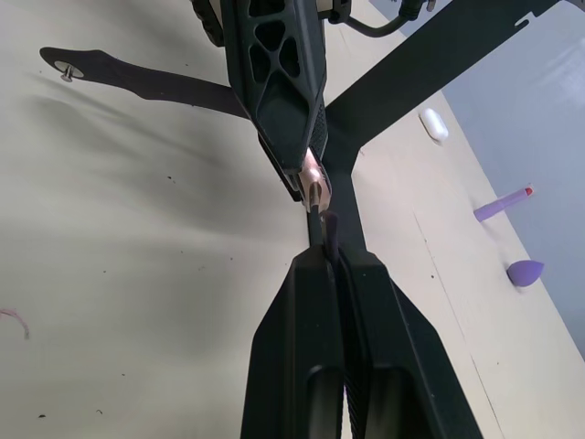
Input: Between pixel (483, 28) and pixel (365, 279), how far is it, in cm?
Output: Just about 20.4 cm.
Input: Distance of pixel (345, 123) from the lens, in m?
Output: 0.262 m.
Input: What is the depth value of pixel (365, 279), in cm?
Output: 7.3 cm or so.
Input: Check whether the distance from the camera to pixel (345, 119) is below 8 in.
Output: no
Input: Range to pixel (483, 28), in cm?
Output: The camera is 20.6 cm from pixel (483, 28).
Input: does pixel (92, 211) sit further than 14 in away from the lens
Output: no
